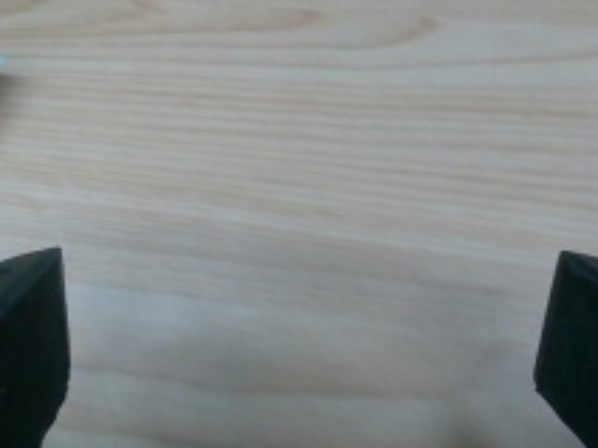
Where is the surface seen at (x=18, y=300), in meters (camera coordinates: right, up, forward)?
(-0.036, -0.010, 0.075)

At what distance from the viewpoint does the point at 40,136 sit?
15.4cm

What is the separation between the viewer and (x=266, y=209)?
0.470ft

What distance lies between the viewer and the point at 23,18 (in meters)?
0.18

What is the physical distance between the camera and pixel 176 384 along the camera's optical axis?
0.394 feet

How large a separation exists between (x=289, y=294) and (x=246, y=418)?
2.8cm

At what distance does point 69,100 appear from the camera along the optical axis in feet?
0.53

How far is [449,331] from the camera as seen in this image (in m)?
0.13

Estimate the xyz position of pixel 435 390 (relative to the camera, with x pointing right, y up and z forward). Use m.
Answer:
(0.027, -0.033, 0.122)

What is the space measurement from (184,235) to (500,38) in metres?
0.10

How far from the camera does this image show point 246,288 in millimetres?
132

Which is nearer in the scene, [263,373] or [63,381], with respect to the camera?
[63,381]

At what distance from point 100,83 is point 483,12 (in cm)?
11.0

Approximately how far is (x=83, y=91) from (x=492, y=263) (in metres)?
0.11

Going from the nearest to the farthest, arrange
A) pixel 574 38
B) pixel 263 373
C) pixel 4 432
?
1. pixel 4 432
2. pixel 263 373
3. pixel 574 38

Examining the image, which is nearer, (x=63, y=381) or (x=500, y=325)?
(x=63, y=381)

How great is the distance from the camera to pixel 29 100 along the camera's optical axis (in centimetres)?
16.2

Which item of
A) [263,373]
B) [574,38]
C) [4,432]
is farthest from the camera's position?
[574,38]

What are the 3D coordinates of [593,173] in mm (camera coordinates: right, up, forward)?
(69, 12, 151)

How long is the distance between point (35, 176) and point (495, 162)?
0.367 ft

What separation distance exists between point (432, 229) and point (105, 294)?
74 millimetres

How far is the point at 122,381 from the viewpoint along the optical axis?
0.12 metres

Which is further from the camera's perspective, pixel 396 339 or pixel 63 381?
pixel 396 339
